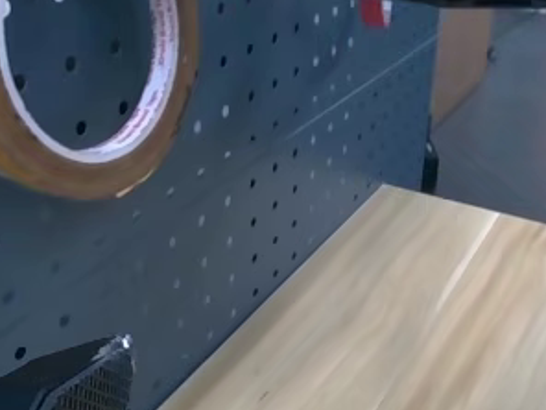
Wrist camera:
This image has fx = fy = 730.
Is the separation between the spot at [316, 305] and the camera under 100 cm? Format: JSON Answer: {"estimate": true}
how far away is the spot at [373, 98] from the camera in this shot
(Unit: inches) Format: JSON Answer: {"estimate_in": 21.2}
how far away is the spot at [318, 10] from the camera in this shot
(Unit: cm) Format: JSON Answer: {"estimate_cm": 41.9}
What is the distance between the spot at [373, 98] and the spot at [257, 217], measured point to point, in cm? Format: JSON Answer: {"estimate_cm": 16.7}
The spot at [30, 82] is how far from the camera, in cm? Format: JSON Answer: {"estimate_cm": 23.8}
